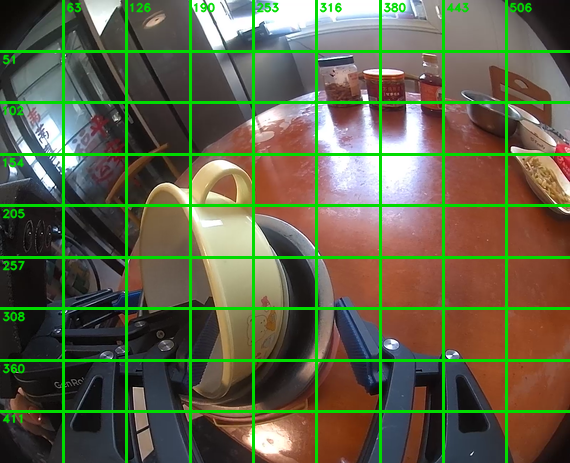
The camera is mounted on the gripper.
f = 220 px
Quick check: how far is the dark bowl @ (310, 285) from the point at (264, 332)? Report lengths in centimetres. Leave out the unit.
4.3
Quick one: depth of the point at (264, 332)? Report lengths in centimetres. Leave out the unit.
8.7
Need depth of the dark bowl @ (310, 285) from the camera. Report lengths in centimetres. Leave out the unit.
12.1
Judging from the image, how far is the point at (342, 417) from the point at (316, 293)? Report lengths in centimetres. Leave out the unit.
10.8
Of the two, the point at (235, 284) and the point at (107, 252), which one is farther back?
point at (107, 252)
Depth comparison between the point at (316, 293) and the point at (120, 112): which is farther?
point at (120, 112)
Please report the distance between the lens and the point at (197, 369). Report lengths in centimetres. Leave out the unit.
7.2
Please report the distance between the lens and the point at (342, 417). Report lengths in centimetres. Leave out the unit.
12.3
